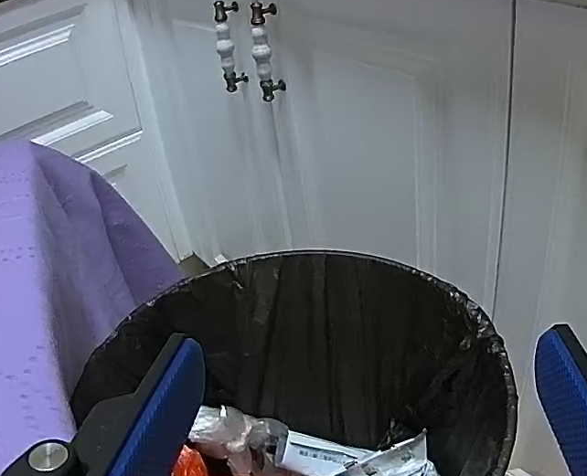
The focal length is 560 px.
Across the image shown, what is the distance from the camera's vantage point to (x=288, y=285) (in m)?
0.428

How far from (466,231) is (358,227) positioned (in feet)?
0.550

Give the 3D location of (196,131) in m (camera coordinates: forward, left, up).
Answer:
(0.913, 0.164, 0.175)

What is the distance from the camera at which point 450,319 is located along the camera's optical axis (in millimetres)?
360

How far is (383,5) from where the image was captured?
45.9 cm

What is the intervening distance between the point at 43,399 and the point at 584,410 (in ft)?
0.771

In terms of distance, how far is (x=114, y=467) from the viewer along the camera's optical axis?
80mm

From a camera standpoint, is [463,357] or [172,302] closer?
[463,357]

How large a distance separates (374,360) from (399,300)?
0.188 ft

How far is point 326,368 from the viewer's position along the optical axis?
1.418 ft

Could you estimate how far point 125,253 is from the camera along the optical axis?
63.2 cm

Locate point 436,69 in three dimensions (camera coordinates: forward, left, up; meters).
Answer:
(0.449, -0.119, 0.142)

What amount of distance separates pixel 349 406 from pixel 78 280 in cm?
24.1

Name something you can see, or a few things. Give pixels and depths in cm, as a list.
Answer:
- black bin (302, 317): 43.0 cm
- round bin (480, 390): 32.8 cm

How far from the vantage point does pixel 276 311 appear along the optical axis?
0.432 m

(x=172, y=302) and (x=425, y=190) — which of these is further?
(x=425, y=190)

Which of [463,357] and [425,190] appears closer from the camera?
[463,357]

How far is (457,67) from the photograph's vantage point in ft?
1.410
